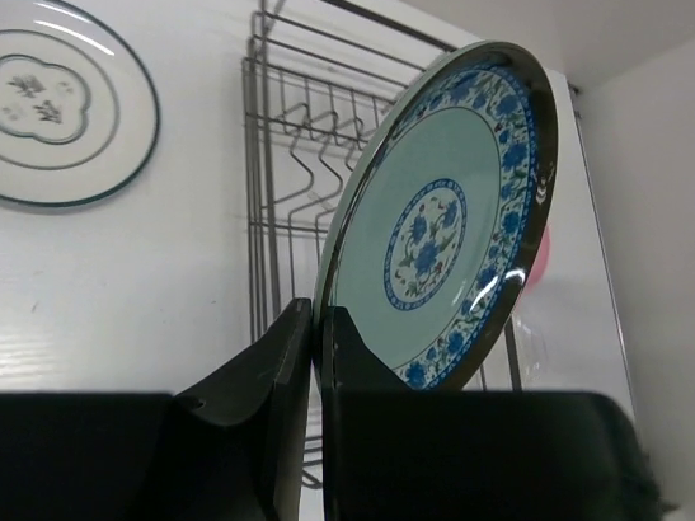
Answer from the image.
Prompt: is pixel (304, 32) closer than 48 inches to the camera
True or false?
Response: True

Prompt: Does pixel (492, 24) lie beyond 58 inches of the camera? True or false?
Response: False

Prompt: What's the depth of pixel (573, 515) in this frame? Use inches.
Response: 1.1 inches

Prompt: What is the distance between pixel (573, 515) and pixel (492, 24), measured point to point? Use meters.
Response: 0.828 meters

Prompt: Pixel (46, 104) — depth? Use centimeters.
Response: 38.5 centimeters

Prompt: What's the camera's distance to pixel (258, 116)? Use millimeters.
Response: 495 millimeters

